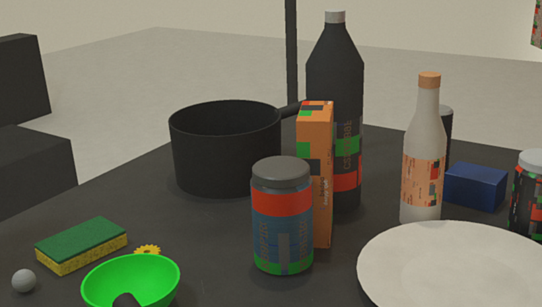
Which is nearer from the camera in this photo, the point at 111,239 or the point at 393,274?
the point at 393,274

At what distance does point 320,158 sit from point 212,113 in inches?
15.71

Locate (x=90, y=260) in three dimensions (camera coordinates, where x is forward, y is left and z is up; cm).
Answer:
(80.6, 25.3, -15.0)

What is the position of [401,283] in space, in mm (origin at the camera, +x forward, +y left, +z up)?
(732, -165, -165)

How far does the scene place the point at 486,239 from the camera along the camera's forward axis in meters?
0.805

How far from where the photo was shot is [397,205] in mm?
933

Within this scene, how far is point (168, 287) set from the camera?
72.1 cm

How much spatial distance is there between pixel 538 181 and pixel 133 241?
0.580 meters

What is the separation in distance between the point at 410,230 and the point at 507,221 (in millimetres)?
165

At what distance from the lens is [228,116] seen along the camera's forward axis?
3.683 feet

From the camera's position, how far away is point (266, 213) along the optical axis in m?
0.726

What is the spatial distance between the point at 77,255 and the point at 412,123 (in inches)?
19.76

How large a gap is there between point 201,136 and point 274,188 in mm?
262

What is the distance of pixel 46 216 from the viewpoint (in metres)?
0.940

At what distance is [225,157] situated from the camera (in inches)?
37.20

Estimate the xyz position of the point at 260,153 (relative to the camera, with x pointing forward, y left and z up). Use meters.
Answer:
(0.966, 0.018, 0.000)

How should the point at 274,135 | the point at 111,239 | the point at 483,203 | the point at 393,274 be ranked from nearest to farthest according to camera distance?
the point at 393,274
the point at 111,239
the point at 483,203
the point at 274,135

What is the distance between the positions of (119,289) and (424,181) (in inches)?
17.47

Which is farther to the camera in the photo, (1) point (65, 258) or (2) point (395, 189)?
(2) point (395, 189)

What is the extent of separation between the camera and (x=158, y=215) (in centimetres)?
93.1

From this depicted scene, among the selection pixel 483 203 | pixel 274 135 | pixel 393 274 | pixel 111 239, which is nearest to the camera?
pixel 393 274

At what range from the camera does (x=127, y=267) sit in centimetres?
74.3
